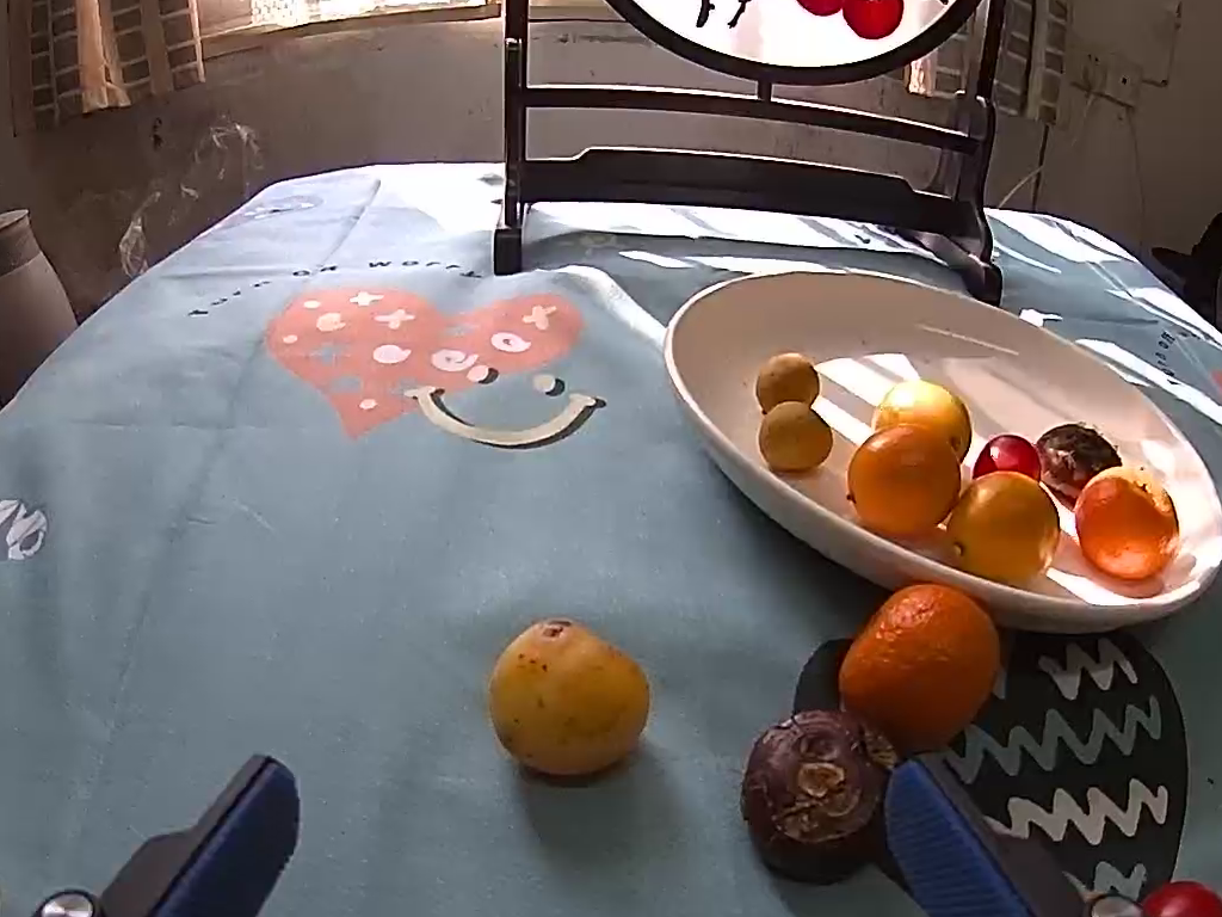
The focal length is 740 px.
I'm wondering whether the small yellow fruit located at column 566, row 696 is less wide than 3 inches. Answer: Yes.
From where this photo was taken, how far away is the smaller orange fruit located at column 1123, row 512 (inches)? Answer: Approximately 8.5 inches.
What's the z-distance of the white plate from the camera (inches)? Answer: Approximately 14.3 inches.
